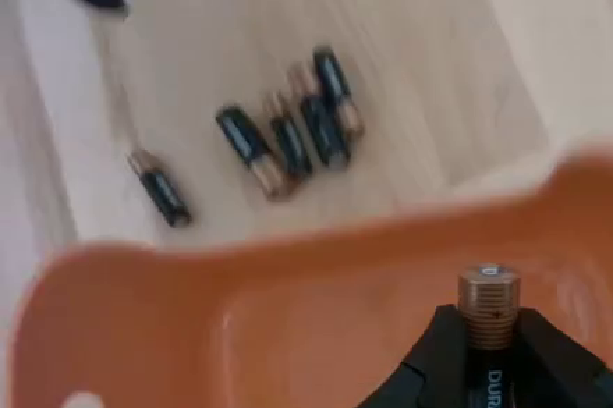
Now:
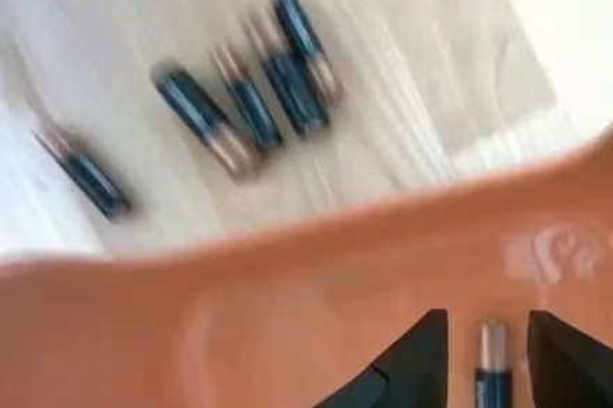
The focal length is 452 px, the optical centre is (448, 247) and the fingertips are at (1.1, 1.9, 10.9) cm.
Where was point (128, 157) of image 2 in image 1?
[191, 176]
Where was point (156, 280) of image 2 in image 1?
[195, 274]
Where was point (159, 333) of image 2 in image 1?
[195, 319]
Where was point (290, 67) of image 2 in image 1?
[321, 110]
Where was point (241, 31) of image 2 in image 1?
[287, 80]
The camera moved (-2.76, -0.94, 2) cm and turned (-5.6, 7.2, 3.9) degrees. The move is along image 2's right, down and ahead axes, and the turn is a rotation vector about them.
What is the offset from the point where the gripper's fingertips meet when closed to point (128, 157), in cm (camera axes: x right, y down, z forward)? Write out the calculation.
In image 1: (191, 176)
Lens distortion: small
Corrected for the turn = (191, 176) rotated by (5.6, -7.2, -3.9) degrees = (97, 143)
Disparity in x = 97 − 128 = -31 px
Pixels from centre = 97 − 448 = -351 px
Depth = (focal length × move right − pixels from centre × move ahead) ÷ disparity = (452 × (-2.76) − (-351) × 2) ÷ (-31) = (-1247.52 − (-702)) ÷ (-31) = -545.52 ÷ (-31) = 17.6 cm
Right of the camera ≈ -12.6 cm
Down from the camera ≈ -3.6 cm
Offset = (right, down, depth) − fingertips = (-12.6, -3.6, 17.6) − (1.1, 1.9, 10.9) = (-13.7, -5.5, 6.7) cm
Would closing now pinch that exact spot? no
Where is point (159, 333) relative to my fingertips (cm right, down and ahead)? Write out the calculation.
In image 1: (195, 319)
Lens distortion: small
Corrected for the turn = (195, 319) rotated by (5.6, -7.2, -3.9) degrees = (123, 298)
Disparity in x = 123 − 159 = -36 px
Pixels from centre = 123 − 448 = -325 px
Depth = (focal length × move right − pixels from centre × move ahead) ÷ disparity = (452 × (-2.76) − (-325) × 2) ÷ (-36) = (-1247.52 − (-650)) ÷ (-36) = -597.52 ÷ (-36) = 16.6 cm
Right of the camera = (x − centre x) × depth ÷ focal length = (159 − 448) × 16.6 ÷ 452 = -10.6 cm
Down from the camera = (y − centre y) × depth ÷ focal length = (333 − 247) × 16.6 ÷ 452 = 3.2 cm
Offset = (right, down, depth) − fingertips = (-10.6, 3.2, 16.6) − (1.1, 1.9, 10.9) = (-11.7, 1.3, 5.7) cm
Would closing now pinch that exact spot? no
